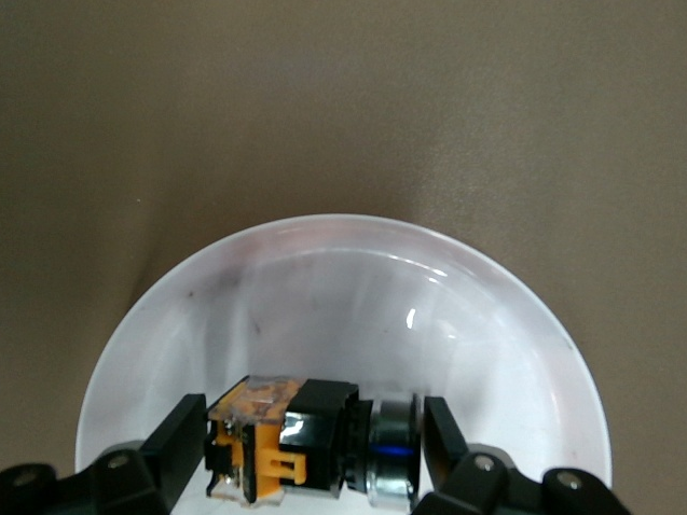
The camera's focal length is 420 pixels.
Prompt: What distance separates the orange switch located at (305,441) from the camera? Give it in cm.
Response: 12.3 cm or so.

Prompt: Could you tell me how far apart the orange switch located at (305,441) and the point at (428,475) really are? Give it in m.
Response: I get 0.055 m.

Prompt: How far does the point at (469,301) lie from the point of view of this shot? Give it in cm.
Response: 14.7 cm.

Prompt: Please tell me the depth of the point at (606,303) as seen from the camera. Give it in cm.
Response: 15.3 cm from the camera.

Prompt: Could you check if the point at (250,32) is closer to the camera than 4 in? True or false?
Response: false

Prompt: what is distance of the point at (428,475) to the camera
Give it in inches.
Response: It's 5.9 in away.

